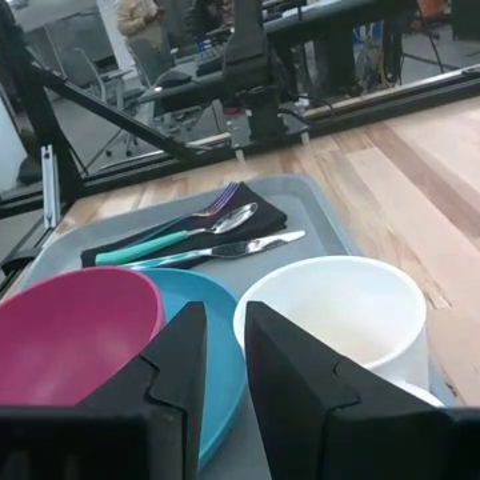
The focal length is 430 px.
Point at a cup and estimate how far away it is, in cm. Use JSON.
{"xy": [348, 298], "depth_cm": 23.7}
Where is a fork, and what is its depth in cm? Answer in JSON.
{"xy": [230, 188], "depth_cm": 56.0}
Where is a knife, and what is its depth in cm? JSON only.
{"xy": [232, 251], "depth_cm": 45.8}
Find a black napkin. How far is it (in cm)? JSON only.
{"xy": [266, 224], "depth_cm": 47.2}
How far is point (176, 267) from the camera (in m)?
0.463
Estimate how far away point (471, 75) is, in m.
0.705
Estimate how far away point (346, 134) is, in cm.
68.3
